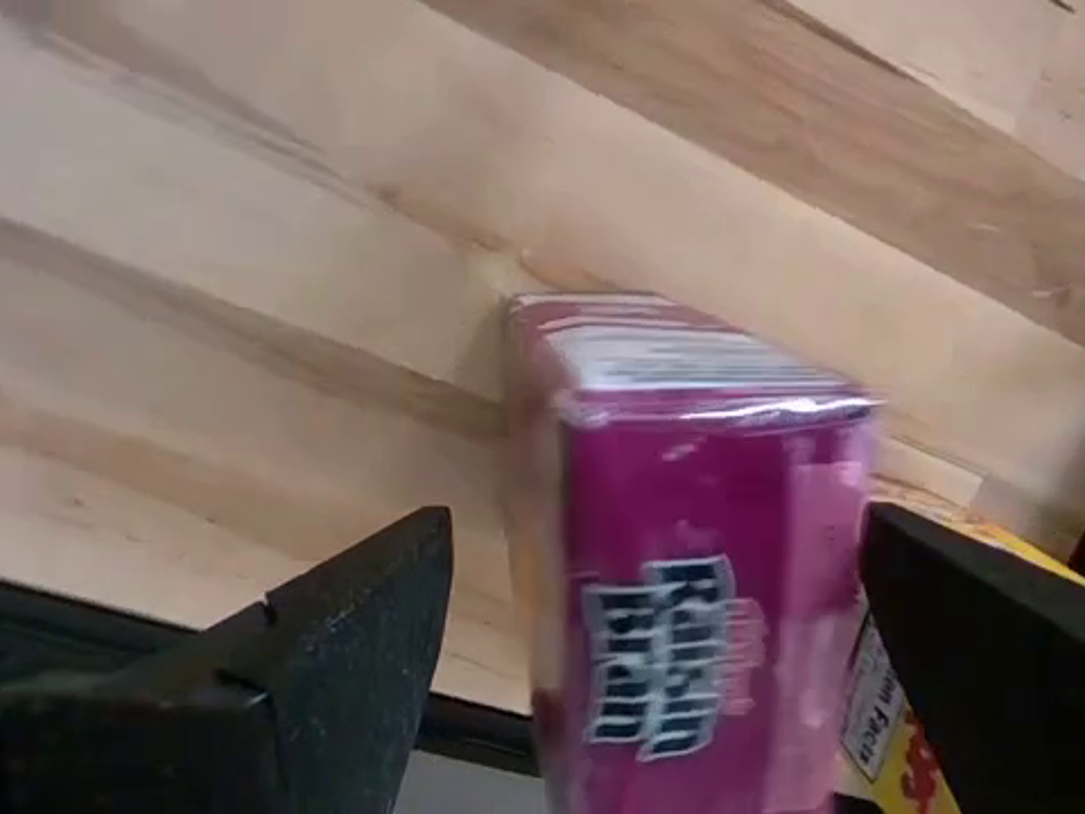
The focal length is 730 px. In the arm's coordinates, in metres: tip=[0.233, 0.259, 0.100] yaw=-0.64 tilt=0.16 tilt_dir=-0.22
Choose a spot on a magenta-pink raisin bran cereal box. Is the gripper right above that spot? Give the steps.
Magenta-pink raisin bran cereal box: at (688, 451)
Where the gripper would land: (665, 532)
Gap right in the picture ≈ 0.000 m
Gap up in the picture ≈ 0.017 m
Picture right, in the arm's axes = (cos(yaw), sin(yaw)) = (cos(-0.64), sin(-0.64)) = (0.802, -0.597)
Picture up, in the arm's axes = (-sin(yaw), cos(yaw)) = (0.597, 0.802)
Move = gap right × picture right + gap up × picture up = 0.000 × (0.802, -0.597) + 0.017 × (0.597, 0.802) = (0.010, 0.014) m
Target = tip + move = (0.233, 0.259) + (0.010, 0.014) = (0.243, 0.273) m
Distance to move = √(0.010² + 0.014²) = 0.017 m
Lined up (within 0.02 m)? 0.017 < 0.02, so yes
